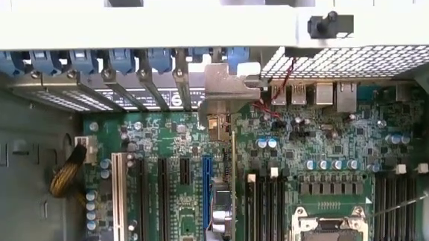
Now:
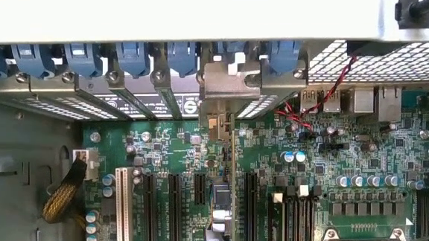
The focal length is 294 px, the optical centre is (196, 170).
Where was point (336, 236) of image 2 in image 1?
[304, 213]
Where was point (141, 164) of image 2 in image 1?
[134, 149]
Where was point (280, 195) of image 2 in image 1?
[253, 175]
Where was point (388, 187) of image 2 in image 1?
[350, 170]
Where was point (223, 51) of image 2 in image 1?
[192, 54]
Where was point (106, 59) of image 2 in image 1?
[101, 59]
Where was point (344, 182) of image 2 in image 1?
[310, 165]
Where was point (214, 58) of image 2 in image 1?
[187, 59]
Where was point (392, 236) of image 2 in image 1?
[353, 213]
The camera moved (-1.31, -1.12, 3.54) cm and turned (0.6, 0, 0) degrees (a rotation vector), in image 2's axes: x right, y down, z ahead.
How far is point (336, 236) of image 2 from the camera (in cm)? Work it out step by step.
Same point in image 1: (304, 213)
Lens distortion: small
Without the rotation = (304, 213) rotated by (-0.6, 0, 0) degrees = (304, 216)
Parallax in x = 304 − 336 = -32 px
Pixels from centre = 304 − 196 = 108 px
Depth = (focal length × move right − pixels from centre × move ahead) ÷ parallax = (294 × (-1.31) − 108 × 3.54) ÷ (-32) = (-385.14 − 382.32) ÷ (-32) = -767.46 ÷ (-32) = 24.0 cm
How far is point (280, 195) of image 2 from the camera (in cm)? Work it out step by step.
Same point in image 1: (253, 175)
Lens distortion: small
Without the rotation = (253, 175) rotated by (-0.6, 0, 0) degrees = (253, 178)
Parallax in x = 253 − 280 = -27 px
Pixels from centre = 253 − 196 = 57 px
Depth = (focal length × move right − pixels from centre × move ahead) ÷ parallax = (294 × (-1.31) − 57 × 3.54) ÷ (-27) = (-385.14 − 201.78) ÷ (-27) = -586.92 ÷ (-27) = 21.7 cm
